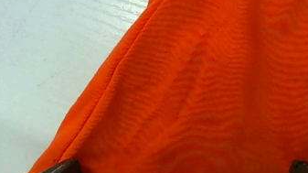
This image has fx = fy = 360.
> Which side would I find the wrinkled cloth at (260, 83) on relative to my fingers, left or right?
right
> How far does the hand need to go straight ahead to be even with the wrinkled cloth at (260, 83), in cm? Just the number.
2.4
